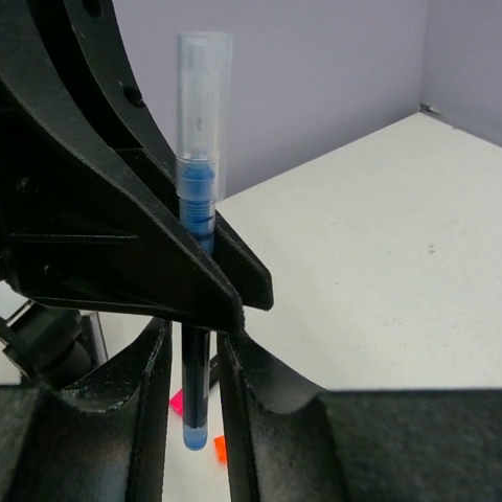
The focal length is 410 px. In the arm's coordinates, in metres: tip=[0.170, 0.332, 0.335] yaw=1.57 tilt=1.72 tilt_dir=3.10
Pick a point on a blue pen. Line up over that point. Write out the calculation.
Blue pen: pixel (205, 52)
Where the gripper would land: (194, 306)
Error right in the picture ≈ 0.026 m
Error up in the picture ≈ -0.001 m
Picture right, in the arm's axes = (cos(yaw), sin(yaw)) = (cos(1.57), sin(1.57)) = (0.001, 1.000)
Picture up, in the arm's axes = (-sin(yaw), cos(yaw)) = (-1.000, 0.001)
Move = error right × picture right + error up × picture up = 0.026 × (0.001, 1.000) + (-0.001) × (-1.000, 0.001) = (0.001, 0.026) m
Target = tip + move = (0.170, 0.332) + (0.001, 0.026) = (0.171, 0.358) m
Length of the move = √(0.001² + 0.026²) = 0.026 m
Lined up before moving (within 0.02 m)? 0.026 ≥ 0.02, so no
